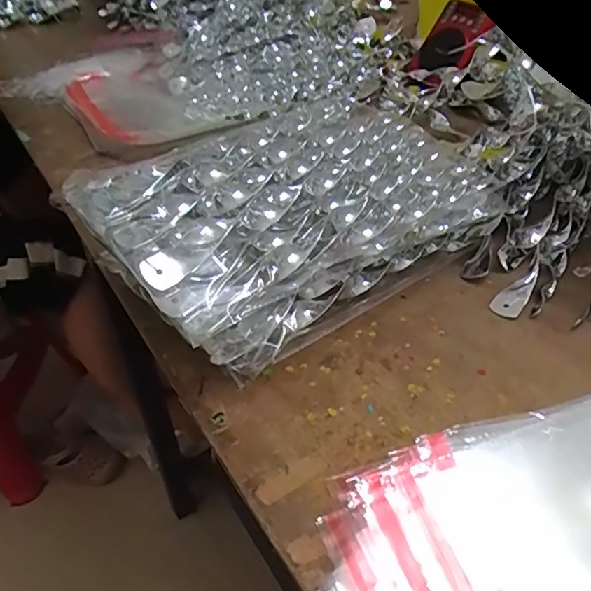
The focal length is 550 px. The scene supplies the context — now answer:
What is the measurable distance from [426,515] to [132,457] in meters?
0.895

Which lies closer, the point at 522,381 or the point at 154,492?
the point at 522,381

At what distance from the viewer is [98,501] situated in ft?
3.592

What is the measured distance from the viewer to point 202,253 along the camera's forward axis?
36.4 centimetres

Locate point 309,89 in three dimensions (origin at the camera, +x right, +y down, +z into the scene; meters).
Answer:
(0.020, -0.280, 0.743)

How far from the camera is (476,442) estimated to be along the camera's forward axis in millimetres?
342

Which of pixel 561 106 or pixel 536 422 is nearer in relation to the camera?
pixel 536 422

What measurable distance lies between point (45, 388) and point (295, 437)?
2.728 ft

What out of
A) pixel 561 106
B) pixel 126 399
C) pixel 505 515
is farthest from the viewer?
pixel 126 399

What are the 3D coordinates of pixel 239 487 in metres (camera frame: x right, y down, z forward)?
(-0.035, 0.119, 0.340)

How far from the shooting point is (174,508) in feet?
3.452

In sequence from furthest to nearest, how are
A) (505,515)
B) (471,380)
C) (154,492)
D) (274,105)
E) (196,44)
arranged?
(154,492), (196,44), (274,105), (471,380), (505,515)

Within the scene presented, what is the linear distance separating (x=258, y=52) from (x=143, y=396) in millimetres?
607

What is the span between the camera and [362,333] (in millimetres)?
437

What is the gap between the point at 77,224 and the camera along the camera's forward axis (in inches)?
22.30

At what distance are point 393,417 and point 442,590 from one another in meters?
0.115

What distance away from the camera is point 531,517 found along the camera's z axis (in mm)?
315

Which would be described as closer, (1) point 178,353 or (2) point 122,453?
(1) point 178,353

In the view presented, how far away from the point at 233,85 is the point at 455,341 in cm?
53.4

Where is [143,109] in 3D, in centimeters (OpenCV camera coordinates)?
(-25.6, -31.2, 91.7)

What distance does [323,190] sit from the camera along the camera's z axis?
1.359 ft

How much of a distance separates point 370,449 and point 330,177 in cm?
20.6

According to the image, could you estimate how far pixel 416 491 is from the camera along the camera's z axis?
0.314 m
